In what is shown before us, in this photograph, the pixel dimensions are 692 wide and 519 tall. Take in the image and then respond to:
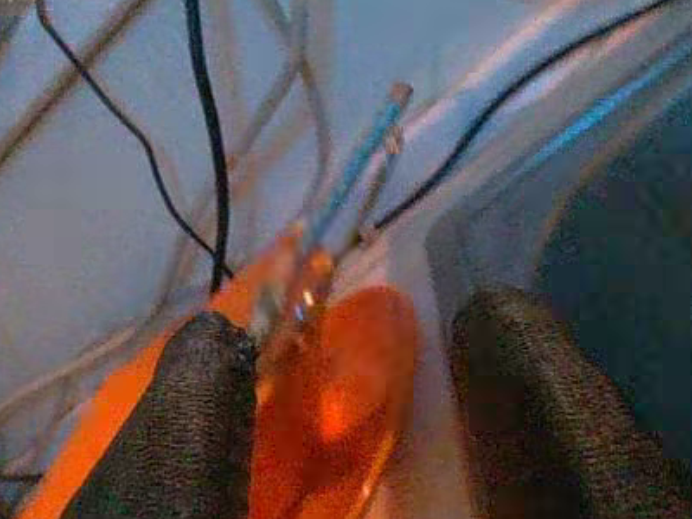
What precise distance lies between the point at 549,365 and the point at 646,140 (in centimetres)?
27.0

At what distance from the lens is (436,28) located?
0.40 metres

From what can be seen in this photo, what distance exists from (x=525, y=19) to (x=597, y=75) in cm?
5.4

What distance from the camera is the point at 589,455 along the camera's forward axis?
0.217ft

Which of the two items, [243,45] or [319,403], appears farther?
[243,45]

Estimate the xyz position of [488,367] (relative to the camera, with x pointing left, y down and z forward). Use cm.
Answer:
(-1.8, 1.4, 8.7)

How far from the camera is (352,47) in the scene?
0.40 metres

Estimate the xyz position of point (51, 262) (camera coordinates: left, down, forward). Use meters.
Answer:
(0.201, 0.002, 0.463)

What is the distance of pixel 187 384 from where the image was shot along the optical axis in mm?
76

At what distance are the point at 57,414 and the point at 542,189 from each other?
1.266ft

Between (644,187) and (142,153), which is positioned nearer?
(644,187)

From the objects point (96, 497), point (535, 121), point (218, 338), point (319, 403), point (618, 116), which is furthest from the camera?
point (535, 121)

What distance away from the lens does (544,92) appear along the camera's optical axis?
15.63 inches

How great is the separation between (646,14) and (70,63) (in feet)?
1.02

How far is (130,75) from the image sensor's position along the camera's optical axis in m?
0.40

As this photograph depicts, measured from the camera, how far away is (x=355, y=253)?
427 millimetres

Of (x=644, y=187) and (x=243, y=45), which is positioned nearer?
(x=644, y=187)

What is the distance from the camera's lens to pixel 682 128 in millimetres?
315

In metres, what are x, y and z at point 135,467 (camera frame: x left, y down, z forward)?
(0.020, 0.020, 0.065)

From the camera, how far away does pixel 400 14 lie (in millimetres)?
393

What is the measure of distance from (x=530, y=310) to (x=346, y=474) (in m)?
0.17

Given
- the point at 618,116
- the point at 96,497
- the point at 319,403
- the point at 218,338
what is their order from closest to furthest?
the point at 96,497
the point at 218,338
the point at 319,403
the point at 618,116

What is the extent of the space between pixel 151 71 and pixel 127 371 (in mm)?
173
